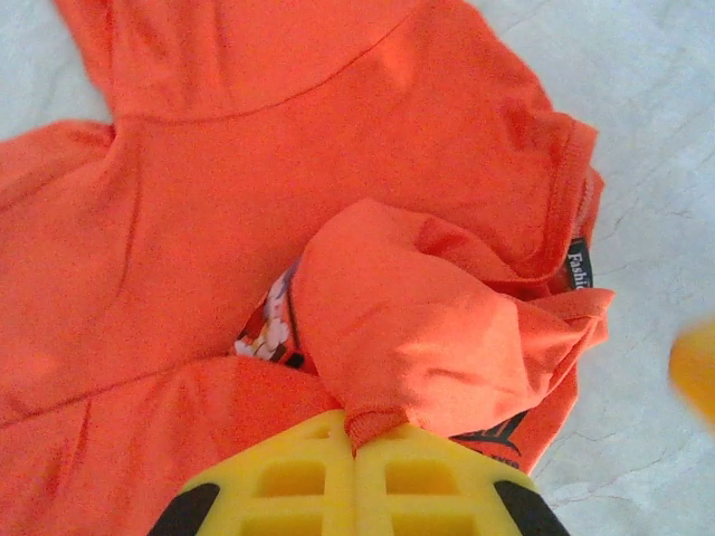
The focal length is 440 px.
- camera to the black sewn label near <575, 262> distance pls
- approximately 0.238 meters
- By how much does the camera's distance to pixel <492, 29> exceed its distance to pixel <34, 170>?
- approximately 0.065 meters
- So how far away from us is pixel <398, 355> in this picture?
- approximately 0.091 meters
- What is the distance between pixel <492, 29> and the black sewn label near <575, 262>, measured point to point?
- approximately 0.137 meters
- Estimate the distance between the camera and pixel <238, 61>.
- approximately 0.200 meters
- Tell me: pixel <449, 229> or pixel <43, 296>, which is nearer the camera?
- pixel <43, 296>
